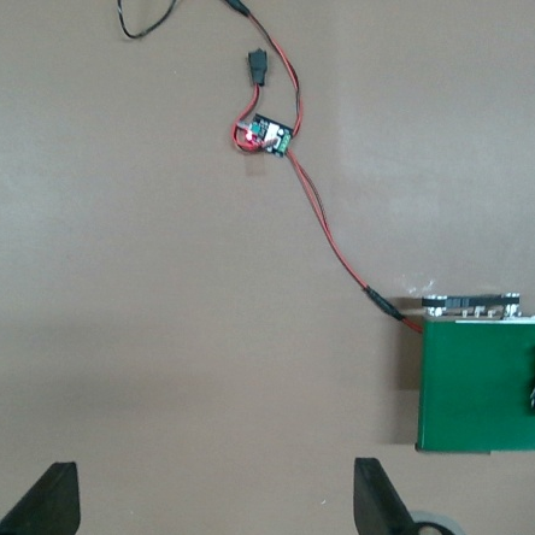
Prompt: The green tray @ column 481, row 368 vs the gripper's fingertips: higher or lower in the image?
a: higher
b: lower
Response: a

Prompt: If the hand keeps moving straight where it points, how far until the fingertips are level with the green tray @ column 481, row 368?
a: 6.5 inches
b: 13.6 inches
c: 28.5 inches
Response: b

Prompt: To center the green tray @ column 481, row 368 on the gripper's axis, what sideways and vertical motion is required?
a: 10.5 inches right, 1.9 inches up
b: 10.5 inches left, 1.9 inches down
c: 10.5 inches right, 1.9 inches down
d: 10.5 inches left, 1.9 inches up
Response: c

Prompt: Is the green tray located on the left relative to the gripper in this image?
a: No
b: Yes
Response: a

